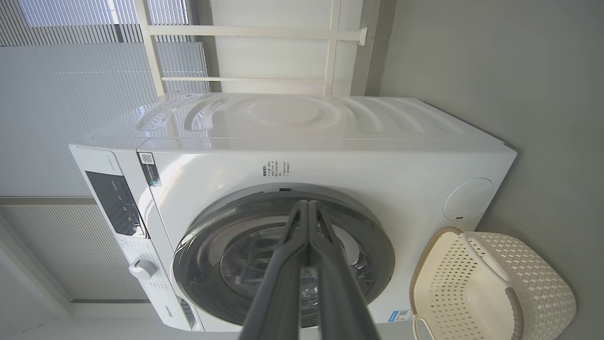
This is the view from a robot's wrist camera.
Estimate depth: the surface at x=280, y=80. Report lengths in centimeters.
about 108.4 cm

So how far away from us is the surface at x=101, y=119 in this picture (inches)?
about 42.7 in

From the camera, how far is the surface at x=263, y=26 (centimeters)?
about 97.7 cm

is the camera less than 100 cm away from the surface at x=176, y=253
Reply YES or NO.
YES

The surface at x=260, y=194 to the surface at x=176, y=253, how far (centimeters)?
about 19.8 cm

